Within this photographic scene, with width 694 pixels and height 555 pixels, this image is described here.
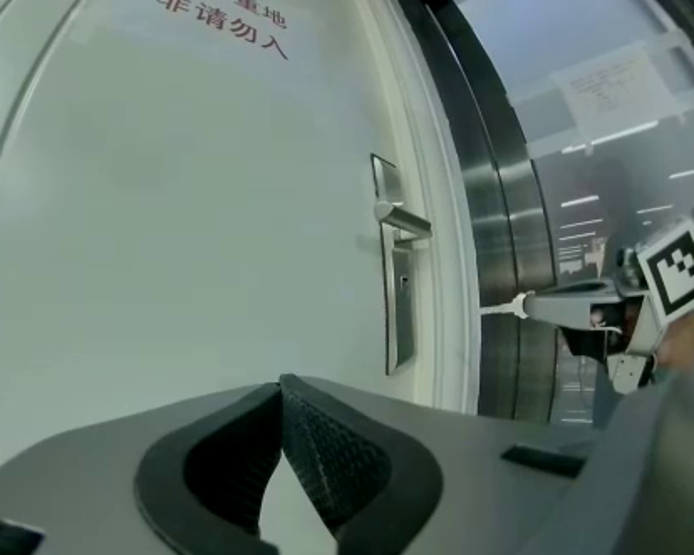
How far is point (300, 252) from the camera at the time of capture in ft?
0.855

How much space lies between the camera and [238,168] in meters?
0.210

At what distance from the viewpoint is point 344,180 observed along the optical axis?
32.7 centimetres

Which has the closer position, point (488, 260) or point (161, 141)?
point (161, 141)

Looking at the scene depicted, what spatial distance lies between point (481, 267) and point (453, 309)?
0.278 metres

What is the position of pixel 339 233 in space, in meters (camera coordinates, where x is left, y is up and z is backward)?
(0.008, 0.053, -0.309)

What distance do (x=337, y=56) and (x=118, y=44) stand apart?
36.3cm

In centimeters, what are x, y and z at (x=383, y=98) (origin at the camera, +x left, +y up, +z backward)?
(-9.0, 35.6, -45.2)

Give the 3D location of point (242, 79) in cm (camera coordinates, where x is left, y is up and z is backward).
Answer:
(10.5, 22.3, -21.7)

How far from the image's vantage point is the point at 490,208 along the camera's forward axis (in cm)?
66.6

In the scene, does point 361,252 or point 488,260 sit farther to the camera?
point 488,260

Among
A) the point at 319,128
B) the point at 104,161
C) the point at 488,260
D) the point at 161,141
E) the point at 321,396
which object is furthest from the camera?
the point at 488,260

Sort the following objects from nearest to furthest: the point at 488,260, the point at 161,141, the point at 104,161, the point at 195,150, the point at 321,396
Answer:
the point at 321,396, the point at 104,161, the point at 161,141, the point at 195,150, the point at 488,260

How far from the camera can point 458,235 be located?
47.5 cm

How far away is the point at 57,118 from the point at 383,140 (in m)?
0.451

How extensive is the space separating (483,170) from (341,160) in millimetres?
547

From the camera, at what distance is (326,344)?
27.8 centimetres

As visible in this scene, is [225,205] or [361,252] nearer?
[225,205]

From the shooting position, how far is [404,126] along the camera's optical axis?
0.447 meters

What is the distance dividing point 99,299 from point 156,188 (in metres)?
0.097

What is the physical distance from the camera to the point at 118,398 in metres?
0.124

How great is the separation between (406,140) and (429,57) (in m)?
0.590

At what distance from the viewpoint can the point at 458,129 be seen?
0.686 meters
